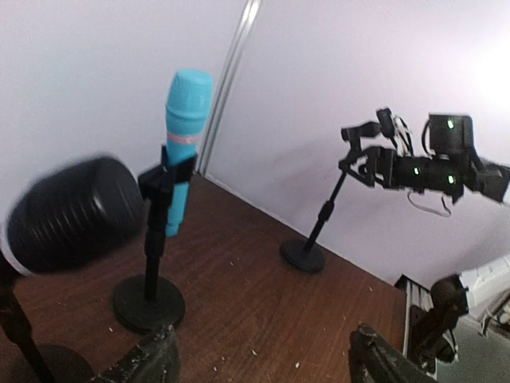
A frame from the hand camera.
How far must I translate sideways so my jaws align with the black microphone @ (70,214), in mm? Return JSON. Use signs: + is left.
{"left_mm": 70}
How far must I translate sideways so my jaws align with the light blue microphone @ (185,136), in mm? Return JSON. Use signs: + is left.
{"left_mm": 79}
To center the gripper's aim on the light blue microphone @ (185,136), which vertical direction in the camera picture? Return JSON.
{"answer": "up"}
Robot self-check: advance 400 millimetres in gripper direction; still short of the light blue microphone @ (185,136)? Return JSON.
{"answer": false}
fingertips to the black microphone @ (70,214), forward component along the tool axis only, in mm? Return JSON.
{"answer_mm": 7}
